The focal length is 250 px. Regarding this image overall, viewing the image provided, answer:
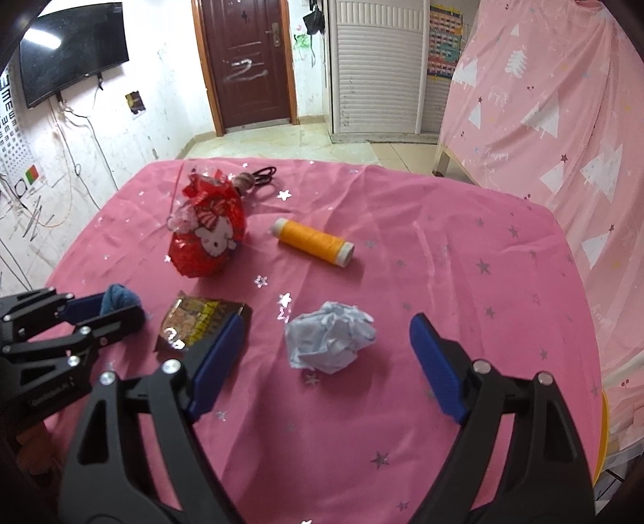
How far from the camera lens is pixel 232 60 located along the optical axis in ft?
5.799

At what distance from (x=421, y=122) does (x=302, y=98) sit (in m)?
1.194

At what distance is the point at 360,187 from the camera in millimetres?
220

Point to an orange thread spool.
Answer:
(311,240)

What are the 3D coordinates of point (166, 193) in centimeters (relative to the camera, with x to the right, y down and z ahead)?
(-18.7, -7.1, 24.0)

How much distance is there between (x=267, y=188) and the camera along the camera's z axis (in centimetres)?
22.7

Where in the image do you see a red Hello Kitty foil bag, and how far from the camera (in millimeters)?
(207, 231), 144 millimeters

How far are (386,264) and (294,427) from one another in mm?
116

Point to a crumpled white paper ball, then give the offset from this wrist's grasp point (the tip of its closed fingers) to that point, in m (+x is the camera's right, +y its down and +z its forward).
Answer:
(329, 341), offset (0.000, 0.003, -0.023)

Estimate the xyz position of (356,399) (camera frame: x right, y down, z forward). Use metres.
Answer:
(0.015, 0.072, 0.108)

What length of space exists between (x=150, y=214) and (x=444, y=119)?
1.677 metres

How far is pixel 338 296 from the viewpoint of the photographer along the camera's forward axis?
149 mm

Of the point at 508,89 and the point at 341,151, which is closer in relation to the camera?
the point at 508,89

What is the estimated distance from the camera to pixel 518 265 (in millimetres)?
155

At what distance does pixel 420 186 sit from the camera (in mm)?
218

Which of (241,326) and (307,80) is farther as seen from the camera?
(307,80)

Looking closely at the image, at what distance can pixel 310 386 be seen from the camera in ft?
0.372

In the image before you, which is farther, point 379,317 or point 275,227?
point 275,227

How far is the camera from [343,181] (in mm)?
227

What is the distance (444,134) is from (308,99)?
147.3 cm
